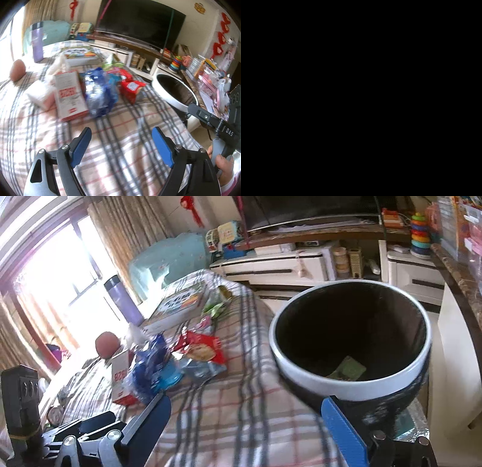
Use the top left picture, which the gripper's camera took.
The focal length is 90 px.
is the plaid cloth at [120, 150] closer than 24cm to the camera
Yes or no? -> yes
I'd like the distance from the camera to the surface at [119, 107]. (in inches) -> 8.1
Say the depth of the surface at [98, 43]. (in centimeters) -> 111.2
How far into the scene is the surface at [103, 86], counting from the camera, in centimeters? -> 15.3
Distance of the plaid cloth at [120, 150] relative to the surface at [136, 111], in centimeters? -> 9.4
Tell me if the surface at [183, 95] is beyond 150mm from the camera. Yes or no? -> yes
